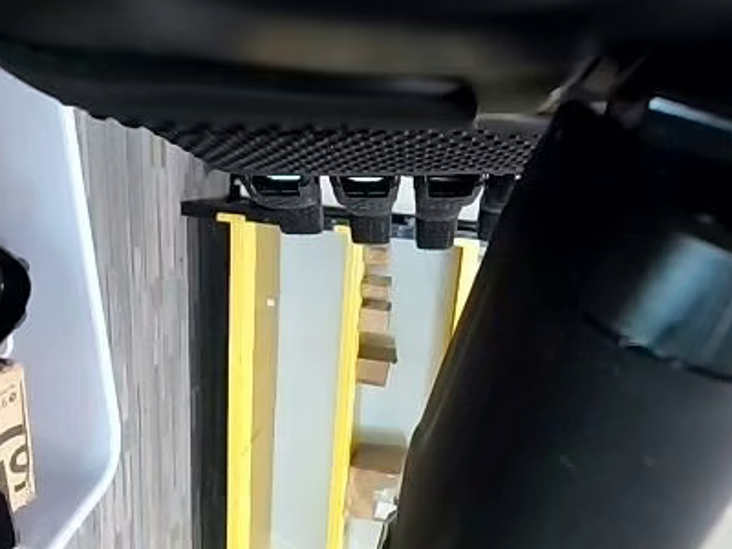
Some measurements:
Need to know how much deeper the spot at pixel (x=11, y=405) is than the spot at pixel (x=463, y=465).
Answer:
42.0 centimetres.
Let me know the depth of the spot at pixel (x=158, y=44).
Answer:
5.5 centimetres.
Find the distance between the spot at pixel (x=588, y=548) and the camera.
Answer:
6.2 centimetres.
How far does the spot at pixel (x=555, y=527) lie from the point of view of this shot?
Answer:
6.2 centimetres.
